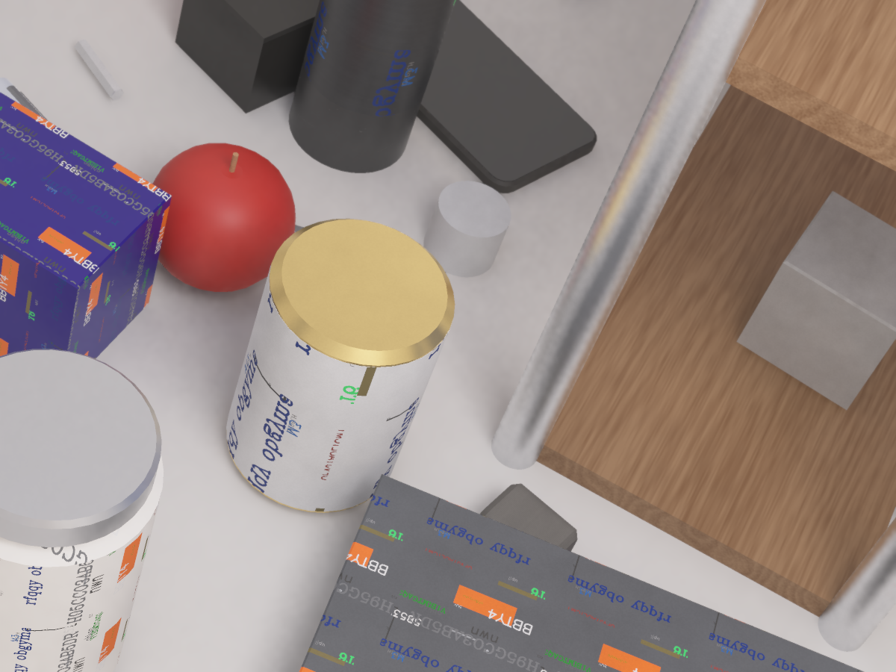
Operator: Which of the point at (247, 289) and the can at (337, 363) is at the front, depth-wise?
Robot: can at (337, 363)
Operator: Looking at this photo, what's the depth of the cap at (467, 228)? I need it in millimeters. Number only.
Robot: 906
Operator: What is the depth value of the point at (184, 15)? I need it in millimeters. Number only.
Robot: 957
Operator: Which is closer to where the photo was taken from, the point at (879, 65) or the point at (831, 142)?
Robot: point at (879, 65)
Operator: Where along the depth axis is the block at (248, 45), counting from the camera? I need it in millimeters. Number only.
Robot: 929
